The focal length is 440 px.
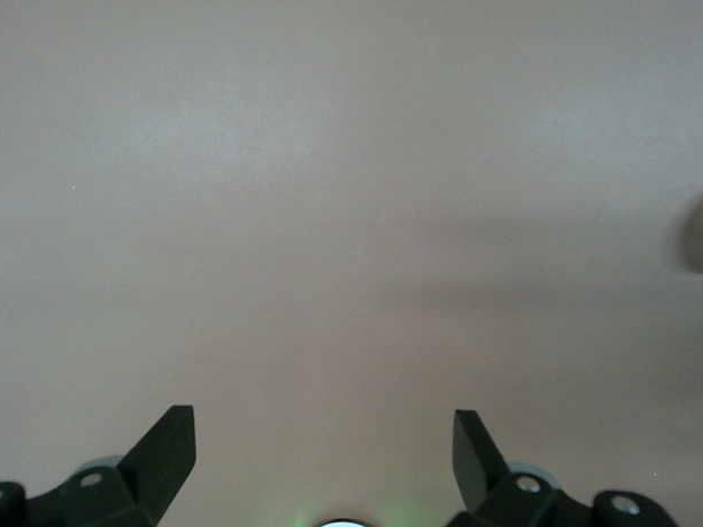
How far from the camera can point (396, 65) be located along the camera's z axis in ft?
1.88

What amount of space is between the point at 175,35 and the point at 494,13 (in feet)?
1.36

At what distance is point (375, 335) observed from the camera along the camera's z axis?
0.64 meters

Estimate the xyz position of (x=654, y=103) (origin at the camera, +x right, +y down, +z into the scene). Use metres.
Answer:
(0.395, -0.208, 0.570)

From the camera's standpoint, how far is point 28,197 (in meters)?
0.62

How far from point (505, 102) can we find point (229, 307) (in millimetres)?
474

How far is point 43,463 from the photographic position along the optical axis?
70.3cm

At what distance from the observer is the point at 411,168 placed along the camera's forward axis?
597 mm

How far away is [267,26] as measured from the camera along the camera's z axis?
1.870 feet

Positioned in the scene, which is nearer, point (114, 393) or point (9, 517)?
point (9, 517)

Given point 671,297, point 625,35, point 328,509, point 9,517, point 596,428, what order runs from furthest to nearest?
point 328,509
point 596,428
point 671,297
point 625,35
point 9,517

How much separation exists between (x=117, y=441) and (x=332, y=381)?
1.182 feet

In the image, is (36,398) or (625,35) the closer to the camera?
(625,35)

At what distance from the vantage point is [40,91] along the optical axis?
59.5cm

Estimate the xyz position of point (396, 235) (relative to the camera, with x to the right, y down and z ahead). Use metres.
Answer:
(0.063, -0.038, 0.614)

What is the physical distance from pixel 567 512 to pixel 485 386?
583 millimetres

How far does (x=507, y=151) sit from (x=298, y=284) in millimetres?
339

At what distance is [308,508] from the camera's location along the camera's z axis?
700 mm

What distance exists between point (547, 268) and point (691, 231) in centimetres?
19.7

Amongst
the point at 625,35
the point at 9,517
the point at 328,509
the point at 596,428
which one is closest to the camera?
the point at 9,517

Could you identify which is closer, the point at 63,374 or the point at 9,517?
the point at 9,517

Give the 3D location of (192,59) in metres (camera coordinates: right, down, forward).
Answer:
(-0.210, -0.269, 0.581)

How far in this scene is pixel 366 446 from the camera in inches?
26.61
